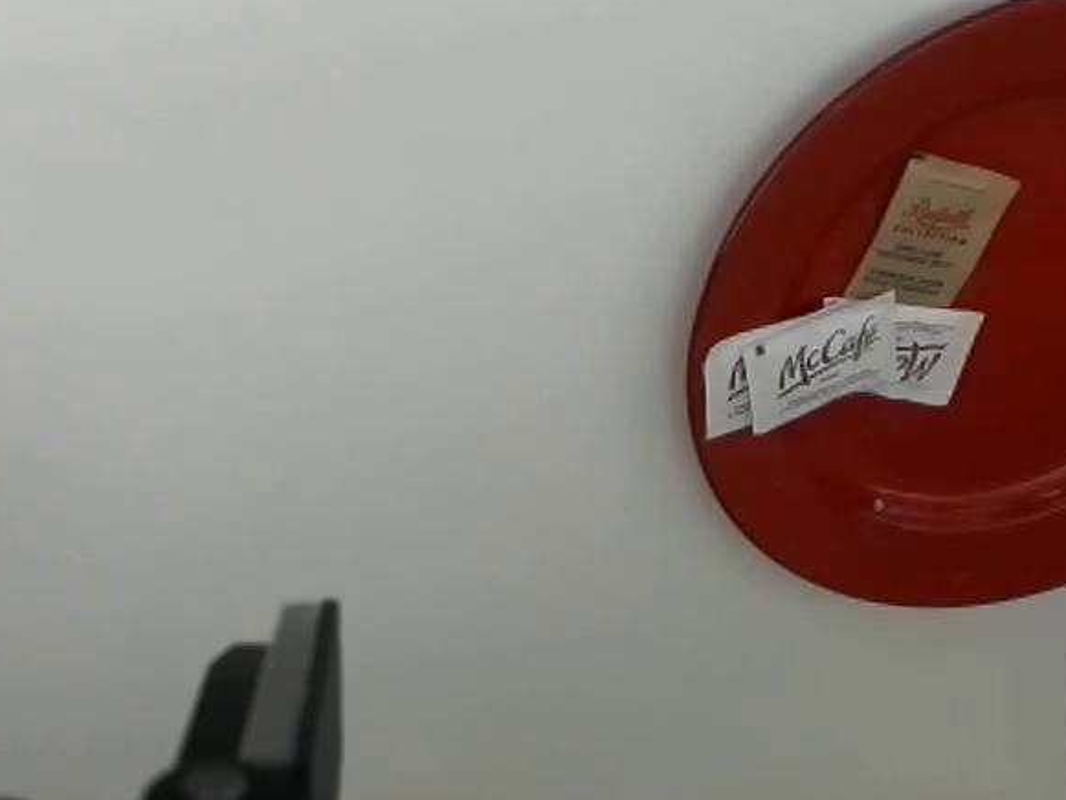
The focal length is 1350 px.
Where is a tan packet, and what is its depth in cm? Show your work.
Position in the image: (949, 200)
Endpoints: (900, 303), (967, 166)
Span in pixels = sqrt((967 - 900)**2 + (303 - 166)**2) = 153 px
True span ~ 5.4 cm
Distance = focal length * true span / span in pixels = 1350 * 5.4 / 153 = 47.6 cm
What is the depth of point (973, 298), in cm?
51.6
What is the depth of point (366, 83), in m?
0.450
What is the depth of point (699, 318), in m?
0.485
